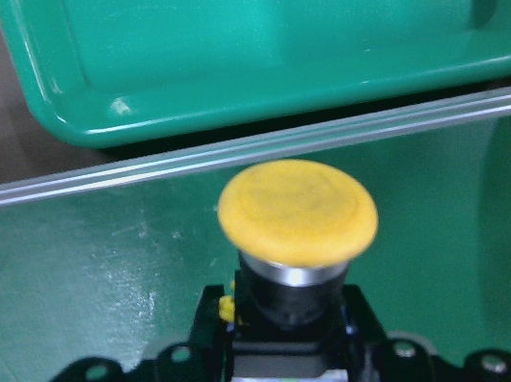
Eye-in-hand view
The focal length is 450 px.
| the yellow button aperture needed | 4.4 centimetres |
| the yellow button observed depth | 12.2 centimetres |
